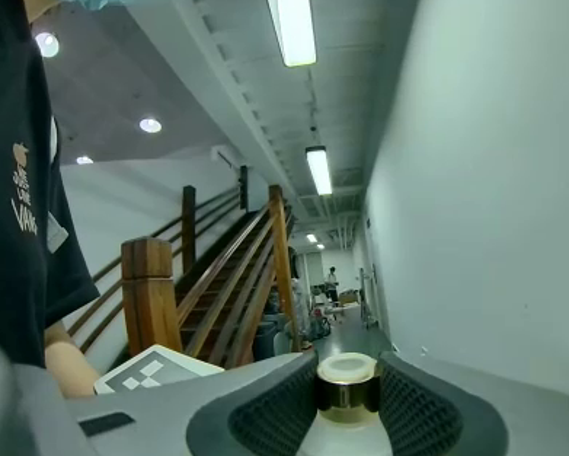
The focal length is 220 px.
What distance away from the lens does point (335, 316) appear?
4663 mm

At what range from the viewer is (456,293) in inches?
29.92

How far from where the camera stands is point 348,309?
4.691 meters

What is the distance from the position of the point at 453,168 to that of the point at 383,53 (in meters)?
1.252

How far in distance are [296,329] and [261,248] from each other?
1.180 meters

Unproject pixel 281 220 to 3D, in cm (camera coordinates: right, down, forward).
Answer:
(-4.5, -10.3, 313.7)

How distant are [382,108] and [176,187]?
326.7 centimetres

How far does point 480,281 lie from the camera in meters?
0.565

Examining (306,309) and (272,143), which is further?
(306,309)

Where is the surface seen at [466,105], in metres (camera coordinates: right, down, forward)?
(0.591, -0.443, 0.531)

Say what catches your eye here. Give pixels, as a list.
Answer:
- gold cap [347,385]

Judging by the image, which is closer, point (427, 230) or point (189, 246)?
point (427, 230)

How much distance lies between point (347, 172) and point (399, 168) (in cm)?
206.4

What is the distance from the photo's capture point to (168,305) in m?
0.915

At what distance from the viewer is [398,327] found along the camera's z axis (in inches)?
81.75

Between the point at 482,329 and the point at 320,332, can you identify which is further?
the point at 320,332

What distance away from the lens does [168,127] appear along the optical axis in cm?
333.0

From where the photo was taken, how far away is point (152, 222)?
296.9cm
